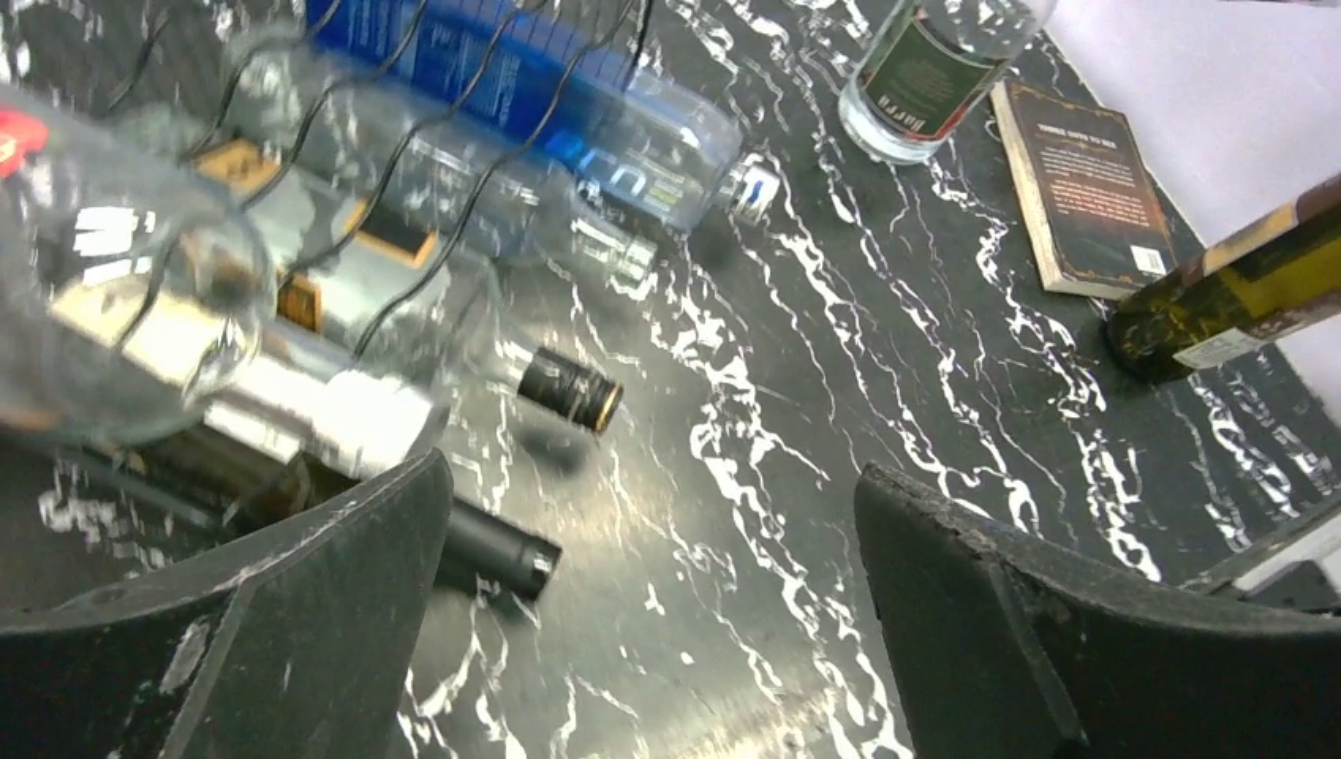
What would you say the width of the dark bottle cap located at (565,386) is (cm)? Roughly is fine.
Maybe 3 cm.
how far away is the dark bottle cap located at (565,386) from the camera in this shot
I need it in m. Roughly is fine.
Looks like 0.34 m.
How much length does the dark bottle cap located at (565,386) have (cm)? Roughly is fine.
It measures roughly 5 cm.
